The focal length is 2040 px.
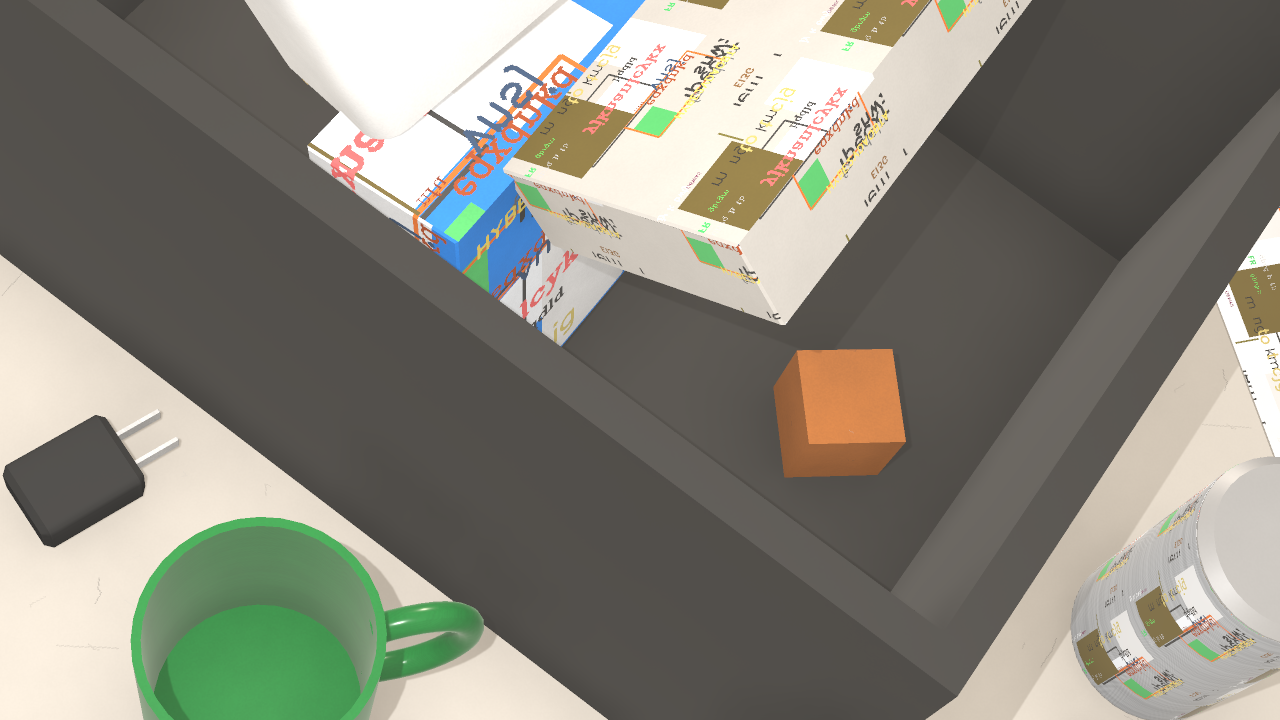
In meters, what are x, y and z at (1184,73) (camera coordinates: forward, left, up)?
(0.741, -0.198, 0.104)

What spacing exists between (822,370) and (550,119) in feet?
0.570

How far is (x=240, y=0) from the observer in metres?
0.821

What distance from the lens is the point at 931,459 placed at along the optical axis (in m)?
0.798

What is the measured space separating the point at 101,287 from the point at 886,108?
292 mm

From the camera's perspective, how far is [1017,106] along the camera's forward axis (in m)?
0.812

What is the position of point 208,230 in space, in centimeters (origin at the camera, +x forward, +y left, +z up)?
(61.0, 12.9, 3.9)

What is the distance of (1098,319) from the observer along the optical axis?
2.466ft

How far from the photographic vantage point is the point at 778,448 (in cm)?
78.8

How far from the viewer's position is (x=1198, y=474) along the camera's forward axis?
820 millimetres

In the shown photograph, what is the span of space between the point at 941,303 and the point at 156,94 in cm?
37.3

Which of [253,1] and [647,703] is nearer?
[253,1]

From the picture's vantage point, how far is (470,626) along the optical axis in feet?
2.191

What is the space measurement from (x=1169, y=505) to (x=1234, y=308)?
897 millimetres

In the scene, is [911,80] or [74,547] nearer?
[911,80]

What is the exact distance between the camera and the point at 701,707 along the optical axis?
0.664 meters

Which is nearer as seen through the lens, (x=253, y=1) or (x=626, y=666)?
(x=253, y=1)

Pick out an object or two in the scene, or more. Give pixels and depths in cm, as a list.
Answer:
- cube (838, 412): 75.7 cm
- charger (79, 477): 71.8 cm
